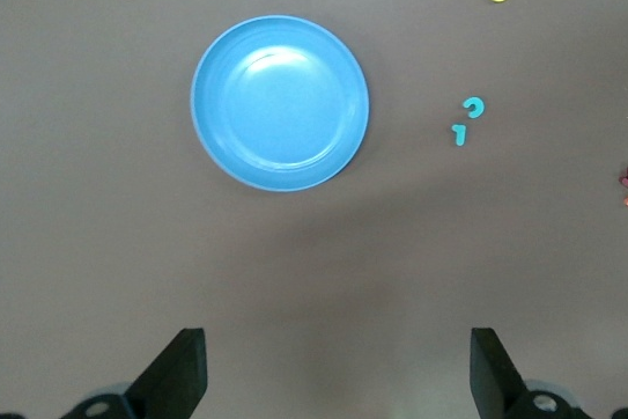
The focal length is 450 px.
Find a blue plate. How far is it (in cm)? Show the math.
Pixel: (280, 100)
Opposite edges: (191, 103), (368, 103)
Span in the image = 368 - 191 = 177 px
Real span: about 19.8 cm
Distance = focal length * real span / span in the image = 450 * 19.8 / 177 = 50.3 cm
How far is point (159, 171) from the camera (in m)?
0.537
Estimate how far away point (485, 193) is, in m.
0.569
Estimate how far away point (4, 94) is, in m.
0.505
